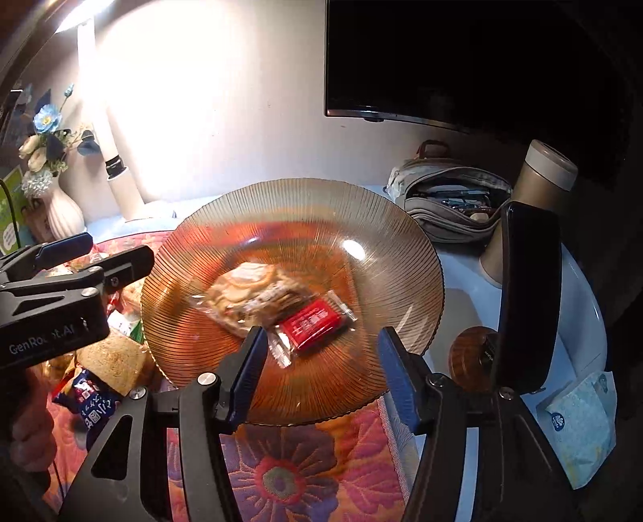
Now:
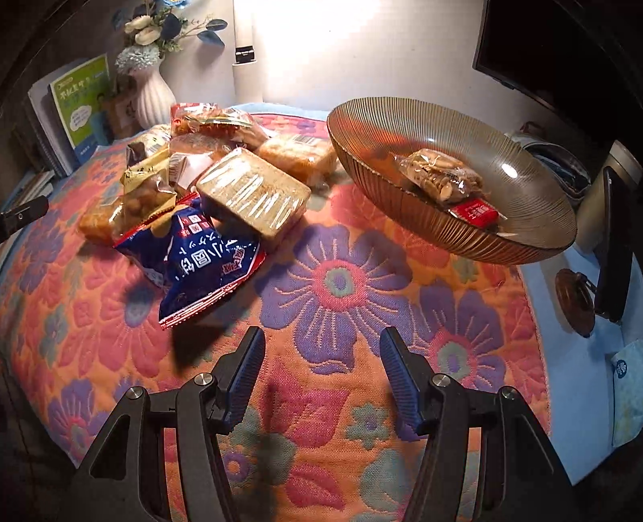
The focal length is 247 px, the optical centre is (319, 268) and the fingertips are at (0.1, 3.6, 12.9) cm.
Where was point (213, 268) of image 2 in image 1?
[103, 420]
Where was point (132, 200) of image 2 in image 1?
[52, 359]
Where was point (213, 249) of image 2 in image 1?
[99, 408]
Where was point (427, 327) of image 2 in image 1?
[252, 456]
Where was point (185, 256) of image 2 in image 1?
[86, 416]
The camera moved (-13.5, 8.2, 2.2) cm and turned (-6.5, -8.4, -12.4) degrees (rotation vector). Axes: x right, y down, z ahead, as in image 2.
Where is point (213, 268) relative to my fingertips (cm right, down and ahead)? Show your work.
Match in image 1: (103, 420)
Lens distortion: too large to triangulate
Depth by eye ≈ 14.8 cm
Right of the camera ≈ -6.8 cm
Down from the camera ≈ 0.0 cm
From the fingertips = (right, down, depth) - fingertips = (-6.8, 0.0, 14.8) - (0.1, 3.6, 12.9) = (-6.9, -3.6, 1.9) cm
Is that point where the fingertips would close? no
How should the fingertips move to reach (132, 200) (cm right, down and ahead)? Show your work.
Match in image 1: (52, 359)
Lens distortion: too large to triangulate
Depth by eye ≈ 17.0 cm
Right of the camera ≈ -16.9 cm
Down from the camera ≈ -6.1 cm
From the fingertips = (right, down, depth) - fingertips = (-16.9, -6.1, 17.0) - (0.1, 3.6, 12.9) = (-17.0, -9.7, 4.1) cm
Is that point where the fingertips would close? no
